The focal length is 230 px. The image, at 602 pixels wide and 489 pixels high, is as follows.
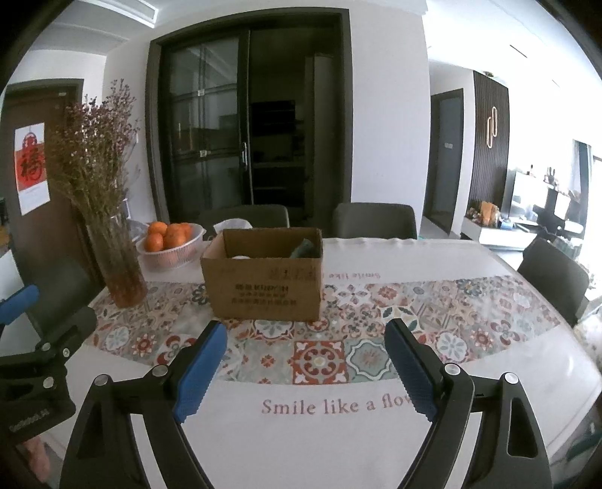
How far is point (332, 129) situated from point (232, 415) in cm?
181.1

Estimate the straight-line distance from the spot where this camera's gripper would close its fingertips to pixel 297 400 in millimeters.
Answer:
260

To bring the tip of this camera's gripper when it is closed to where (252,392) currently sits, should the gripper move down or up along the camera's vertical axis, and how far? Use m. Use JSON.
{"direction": "down", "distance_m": 0.179}

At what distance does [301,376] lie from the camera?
0.353 meters

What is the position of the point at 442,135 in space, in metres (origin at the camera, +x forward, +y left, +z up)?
(2.583, -2.007, 1.788)

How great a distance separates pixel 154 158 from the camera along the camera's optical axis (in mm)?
1427

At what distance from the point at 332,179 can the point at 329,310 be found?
1469mm

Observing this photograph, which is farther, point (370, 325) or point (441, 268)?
point (441, 268)

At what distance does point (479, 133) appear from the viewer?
1875 mm

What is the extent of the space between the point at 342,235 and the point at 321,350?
561 mm

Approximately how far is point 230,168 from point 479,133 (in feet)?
9.176

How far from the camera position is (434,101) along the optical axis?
98.70 inches

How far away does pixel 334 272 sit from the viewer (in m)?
0.644

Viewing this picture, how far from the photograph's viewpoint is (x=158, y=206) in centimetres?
160.4

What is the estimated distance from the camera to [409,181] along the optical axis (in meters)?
1.529

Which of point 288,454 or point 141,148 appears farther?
point 141,148

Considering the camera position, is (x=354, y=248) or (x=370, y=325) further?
(x=354, y=248)

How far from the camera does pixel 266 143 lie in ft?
5.265

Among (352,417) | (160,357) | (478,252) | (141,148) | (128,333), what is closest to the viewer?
(352,417)

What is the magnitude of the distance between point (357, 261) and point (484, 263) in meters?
0.505

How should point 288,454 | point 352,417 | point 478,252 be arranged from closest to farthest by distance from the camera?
point 288,454 → point 352,417 → point 478,252

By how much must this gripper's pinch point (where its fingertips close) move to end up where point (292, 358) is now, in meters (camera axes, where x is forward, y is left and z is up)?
(0.261, 0.023, -0.143)

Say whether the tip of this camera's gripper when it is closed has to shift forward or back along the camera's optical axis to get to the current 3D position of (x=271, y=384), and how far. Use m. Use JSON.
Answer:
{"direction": "forward", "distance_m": 0.209}

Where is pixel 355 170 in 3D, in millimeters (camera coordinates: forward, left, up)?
(1501, -355, 616)

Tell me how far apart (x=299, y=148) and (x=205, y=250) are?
1482 mm

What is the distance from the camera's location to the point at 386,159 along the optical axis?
1460 millimetres

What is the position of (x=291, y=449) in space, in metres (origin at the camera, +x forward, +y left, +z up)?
(0.238, 0.017, -0.261)
